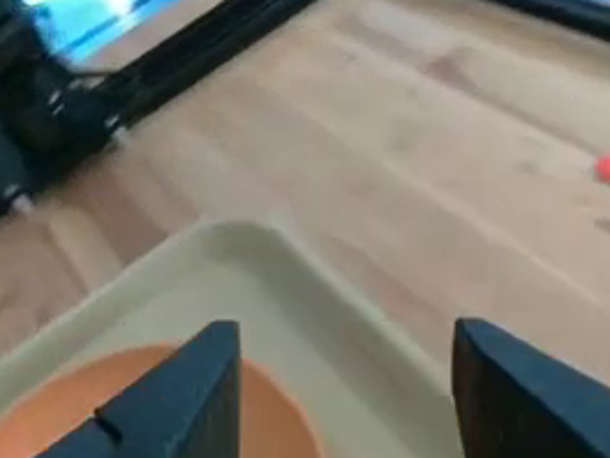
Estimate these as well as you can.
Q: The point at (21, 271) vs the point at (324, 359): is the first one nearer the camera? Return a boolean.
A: False
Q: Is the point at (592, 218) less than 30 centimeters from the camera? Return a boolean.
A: False
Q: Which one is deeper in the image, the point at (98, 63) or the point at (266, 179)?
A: It's the point at (98, 63).
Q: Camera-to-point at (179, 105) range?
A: That's 71 centimeters.
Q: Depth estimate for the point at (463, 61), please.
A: 61 centimeters.
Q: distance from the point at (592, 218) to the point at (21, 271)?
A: Looks like 44 centimeters.
